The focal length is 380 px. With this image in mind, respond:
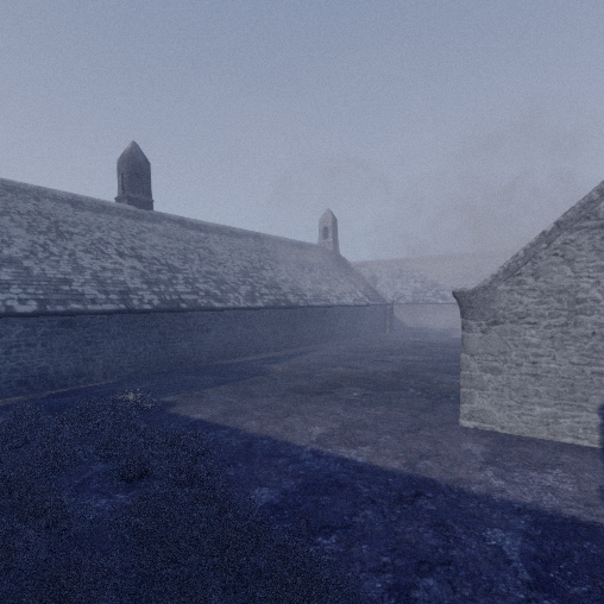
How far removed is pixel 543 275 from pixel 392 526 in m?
6.38

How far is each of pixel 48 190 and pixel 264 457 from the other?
18.9 m

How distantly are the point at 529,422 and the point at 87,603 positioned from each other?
8.95m

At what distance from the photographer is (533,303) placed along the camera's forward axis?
873cm

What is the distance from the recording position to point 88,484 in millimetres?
6039

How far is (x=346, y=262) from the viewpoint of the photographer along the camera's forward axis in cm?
4142

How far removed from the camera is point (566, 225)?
27.8 feet

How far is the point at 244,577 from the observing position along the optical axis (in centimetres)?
359

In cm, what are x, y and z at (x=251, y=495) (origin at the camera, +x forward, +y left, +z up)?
(583, 82, -309)

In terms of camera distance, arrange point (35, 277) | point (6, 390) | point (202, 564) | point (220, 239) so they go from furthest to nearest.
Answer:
1. point (220, 239)
2. point (35, 277)
3. point (6, 390)
4. point (202, 564)

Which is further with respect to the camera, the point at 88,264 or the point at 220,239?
the point at 220,239

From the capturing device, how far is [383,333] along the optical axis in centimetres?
3772

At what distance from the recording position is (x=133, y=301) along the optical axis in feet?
52.6

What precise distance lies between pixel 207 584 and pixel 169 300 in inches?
606

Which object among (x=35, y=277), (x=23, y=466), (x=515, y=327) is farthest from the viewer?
(x=35, y=277)

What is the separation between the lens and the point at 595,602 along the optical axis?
3.88m

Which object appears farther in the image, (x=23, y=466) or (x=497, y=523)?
(x=23, y=466)

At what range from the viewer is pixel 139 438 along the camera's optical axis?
7.51 m

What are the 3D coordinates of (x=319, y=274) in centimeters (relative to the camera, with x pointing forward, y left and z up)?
(3339, -137, 231)

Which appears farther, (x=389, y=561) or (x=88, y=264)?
(x=88, y=264)

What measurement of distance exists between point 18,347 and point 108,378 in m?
3.53

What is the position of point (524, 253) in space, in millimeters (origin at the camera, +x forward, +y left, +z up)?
(8856, -4840, 1015)

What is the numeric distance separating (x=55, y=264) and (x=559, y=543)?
56.7ft
